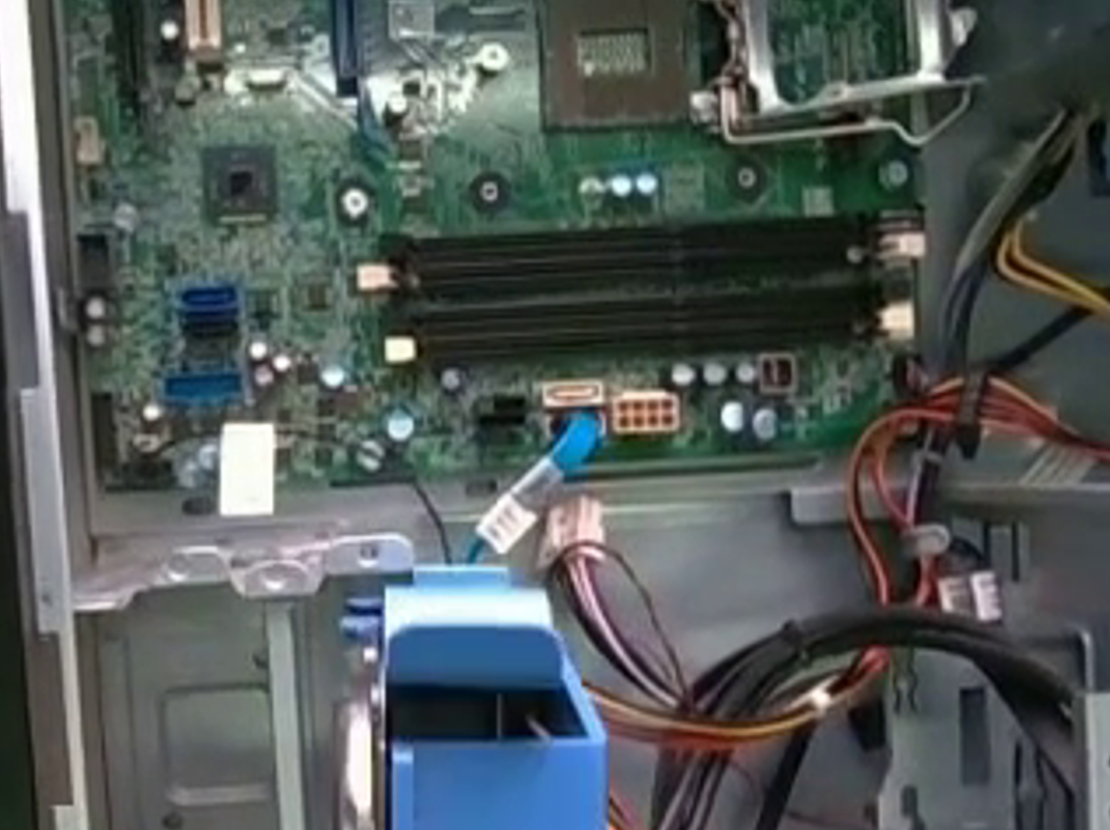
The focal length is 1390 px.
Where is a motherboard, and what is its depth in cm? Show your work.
Location: (498, 8)
Endpoints: (70, 91), (934, 59)
Span in pixels = √((934 − 70)² + (91 − 59)²) = 865 px
True span ≈ 24.5 cm
Depth = focal length × true span / span in pixels = 1390 × 24.5 / 865 = 39.4 cm
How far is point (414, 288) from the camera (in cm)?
40.0
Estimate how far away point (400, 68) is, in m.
0.403
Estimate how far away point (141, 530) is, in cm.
41.4
